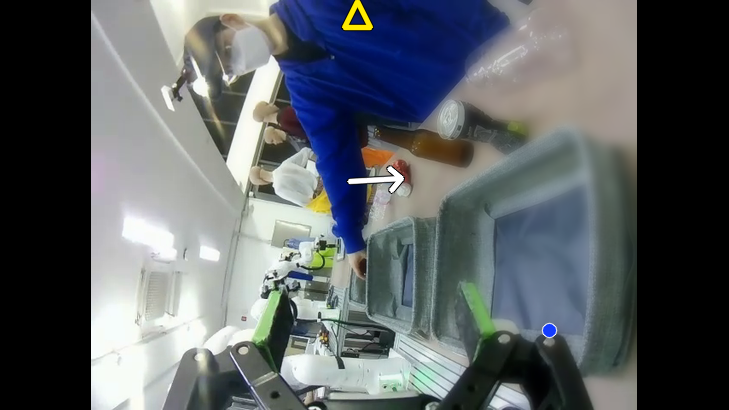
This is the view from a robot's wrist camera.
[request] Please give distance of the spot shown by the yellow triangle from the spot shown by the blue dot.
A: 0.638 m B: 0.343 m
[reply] A
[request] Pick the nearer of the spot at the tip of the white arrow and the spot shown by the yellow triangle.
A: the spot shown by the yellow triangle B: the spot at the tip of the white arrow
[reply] A
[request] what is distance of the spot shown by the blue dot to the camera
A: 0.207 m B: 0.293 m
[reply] B
